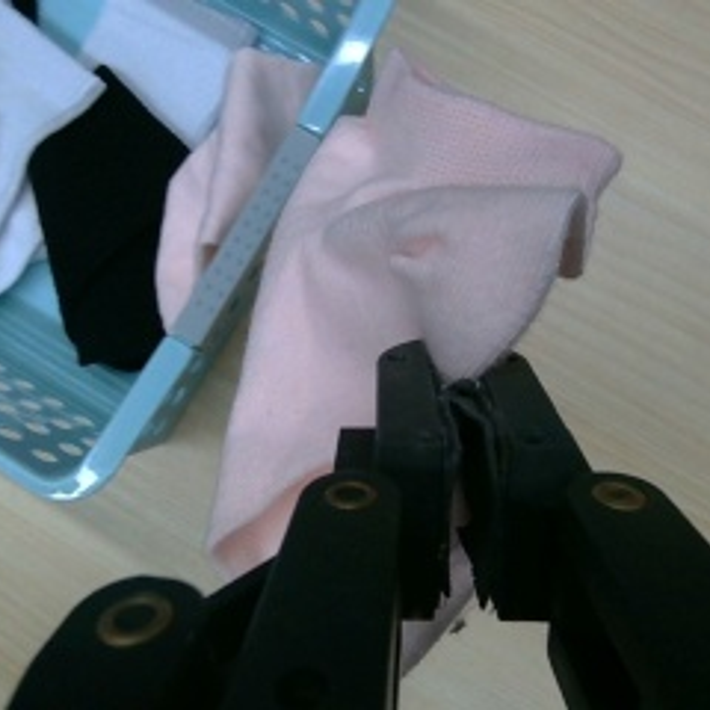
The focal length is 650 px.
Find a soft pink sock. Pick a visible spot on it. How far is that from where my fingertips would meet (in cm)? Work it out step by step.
Where the fingertips would meet: at (440, 392), depth ≈ 11.2 cm
Soft pink sock: at (270, 81), depth ≈ 24.0 cm
Forward = object depth - fingertip depth = 24.0 - 11.2 = 12.8 cm
Right of the fingertips ≈ -5.3 cm
Down from the fingertips ≈ -10.9 cm
Total distance = √(forward² + right² + down²) = √(12.8² + (-5.3)² + (-10.9)²) = 17.6 cm
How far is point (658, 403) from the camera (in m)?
0.28
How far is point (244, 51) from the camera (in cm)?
23.5
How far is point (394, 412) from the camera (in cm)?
8.8
